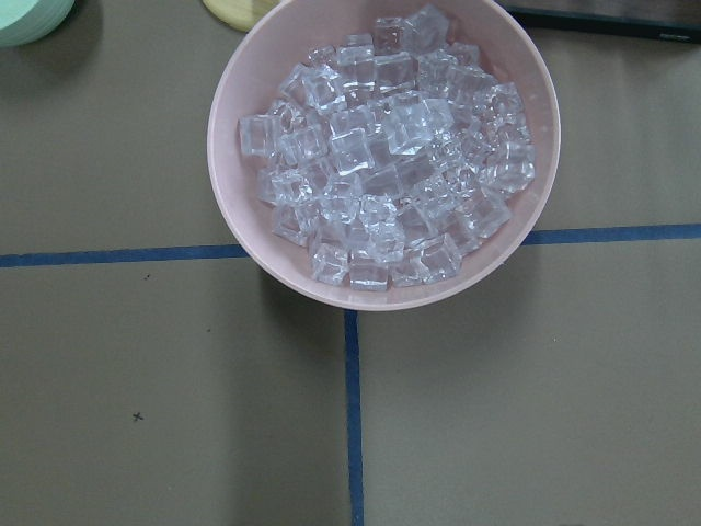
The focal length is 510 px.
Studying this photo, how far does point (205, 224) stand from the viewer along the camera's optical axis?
0.40 metres

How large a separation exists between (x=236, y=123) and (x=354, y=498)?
0.894 ft

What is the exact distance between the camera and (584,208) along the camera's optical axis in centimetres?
36.8

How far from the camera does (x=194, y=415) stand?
1.252 ft

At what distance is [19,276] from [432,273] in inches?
12.98

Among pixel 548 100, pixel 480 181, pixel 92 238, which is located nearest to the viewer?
pixel 548 100

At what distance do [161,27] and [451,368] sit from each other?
355 millimetres

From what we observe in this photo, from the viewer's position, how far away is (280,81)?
33.3 cm

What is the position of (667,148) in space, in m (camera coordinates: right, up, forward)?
(0.229, 0.082, 0.367)

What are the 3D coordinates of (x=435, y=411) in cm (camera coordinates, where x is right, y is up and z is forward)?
(6.0, -10.8, 36.5)

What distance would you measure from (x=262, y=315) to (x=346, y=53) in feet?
0.64

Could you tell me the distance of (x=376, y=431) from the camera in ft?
1.21

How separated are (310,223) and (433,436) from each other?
0.581 feet

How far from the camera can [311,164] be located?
328mm

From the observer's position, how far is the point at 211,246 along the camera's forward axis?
15.46 inches

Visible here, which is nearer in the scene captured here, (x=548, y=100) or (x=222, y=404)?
(x=548, y=100)

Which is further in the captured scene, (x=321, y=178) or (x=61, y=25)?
(x=61, y=25)

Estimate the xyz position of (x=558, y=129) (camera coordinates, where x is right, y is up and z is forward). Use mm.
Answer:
(117, 74, 286)

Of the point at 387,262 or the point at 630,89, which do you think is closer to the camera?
the point at 387,262

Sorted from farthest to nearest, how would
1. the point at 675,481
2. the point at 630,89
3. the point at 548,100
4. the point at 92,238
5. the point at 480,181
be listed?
the point at 92,238 → the point at 630,89 → the point at 675,481 → the point at 480,181 → the point at 548,100

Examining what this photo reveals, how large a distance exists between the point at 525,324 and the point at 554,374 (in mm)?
40

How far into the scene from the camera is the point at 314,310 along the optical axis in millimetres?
380

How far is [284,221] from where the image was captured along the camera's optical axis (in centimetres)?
32.9
